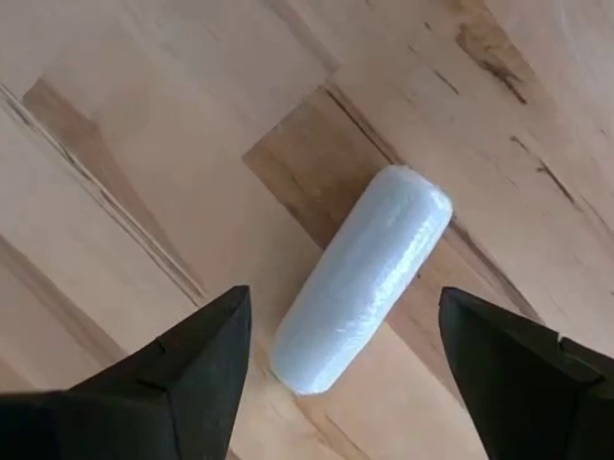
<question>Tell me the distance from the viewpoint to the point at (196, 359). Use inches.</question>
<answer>2.7</answer>
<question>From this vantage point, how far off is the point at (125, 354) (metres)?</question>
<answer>0.167</answer>
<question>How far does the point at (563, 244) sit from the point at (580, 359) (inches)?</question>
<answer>3.5</answer>
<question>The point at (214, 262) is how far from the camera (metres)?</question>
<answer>0.153</answer>
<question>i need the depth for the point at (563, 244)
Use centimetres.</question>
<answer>14.1</answer>
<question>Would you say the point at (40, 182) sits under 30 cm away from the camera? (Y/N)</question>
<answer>Y</answer>
